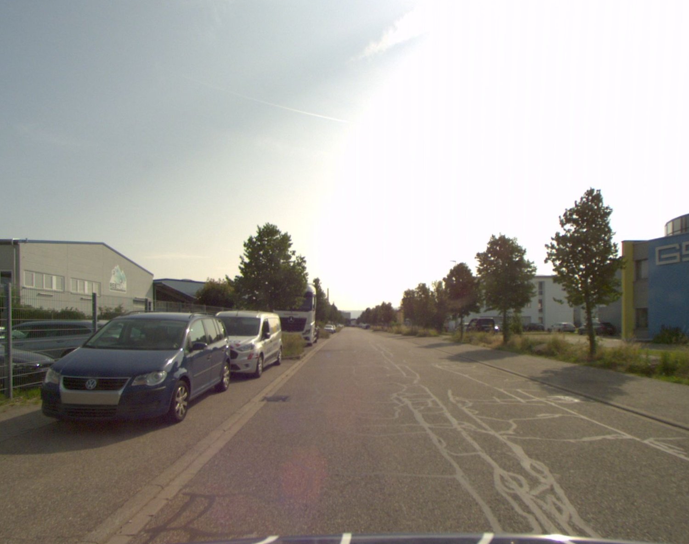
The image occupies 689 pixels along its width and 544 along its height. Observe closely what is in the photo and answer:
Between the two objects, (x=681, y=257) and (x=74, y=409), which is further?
(x=681, y=257)

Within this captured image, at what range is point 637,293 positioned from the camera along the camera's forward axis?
28864 millimetres

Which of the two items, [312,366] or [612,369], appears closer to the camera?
[612,369]

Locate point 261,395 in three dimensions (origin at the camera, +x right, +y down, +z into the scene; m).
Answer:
(-1.85, 2.76, 9.09)

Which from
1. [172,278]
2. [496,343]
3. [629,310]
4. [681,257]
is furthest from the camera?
[172,278]

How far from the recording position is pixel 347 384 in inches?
421

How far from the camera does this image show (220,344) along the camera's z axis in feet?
28.1

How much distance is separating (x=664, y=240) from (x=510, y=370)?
21.3 m

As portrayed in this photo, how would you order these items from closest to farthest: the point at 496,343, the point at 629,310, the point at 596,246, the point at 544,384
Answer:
1. the point at 544,384
2. the point at 596,246
3. the point at 496,343
4. the point at 629,310

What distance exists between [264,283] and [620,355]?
12855 mm

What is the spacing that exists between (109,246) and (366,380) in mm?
37448

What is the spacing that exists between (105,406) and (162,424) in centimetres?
77

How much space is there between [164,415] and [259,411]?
2343mm

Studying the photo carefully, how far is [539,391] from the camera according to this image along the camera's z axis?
9.83m

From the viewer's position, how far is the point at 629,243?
2952 centimetres

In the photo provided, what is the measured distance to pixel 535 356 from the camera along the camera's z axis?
1673 cm

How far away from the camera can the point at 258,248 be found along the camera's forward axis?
58.4 feet

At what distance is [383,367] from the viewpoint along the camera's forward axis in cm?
1412

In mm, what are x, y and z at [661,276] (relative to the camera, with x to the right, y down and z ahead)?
(20657, 385, 27207)

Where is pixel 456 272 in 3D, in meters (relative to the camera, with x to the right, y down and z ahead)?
(7.94, 0.20, 29.69)

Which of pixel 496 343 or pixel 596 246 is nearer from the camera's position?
pixel 596 246

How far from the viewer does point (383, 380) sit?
1137 centimetres

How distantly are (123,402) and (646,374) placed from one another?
12.1 metres
